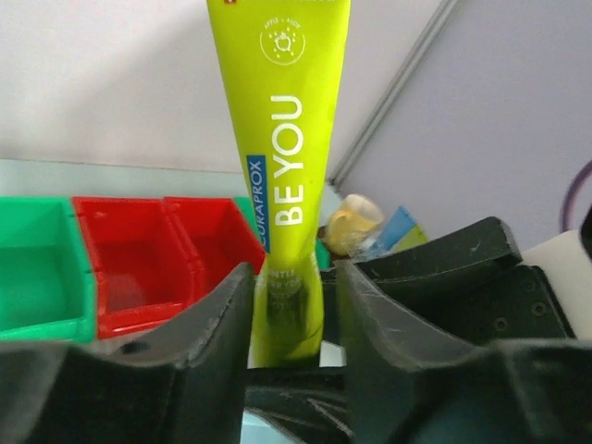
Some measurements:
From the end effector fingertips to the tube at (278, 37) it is 8 centimetres.
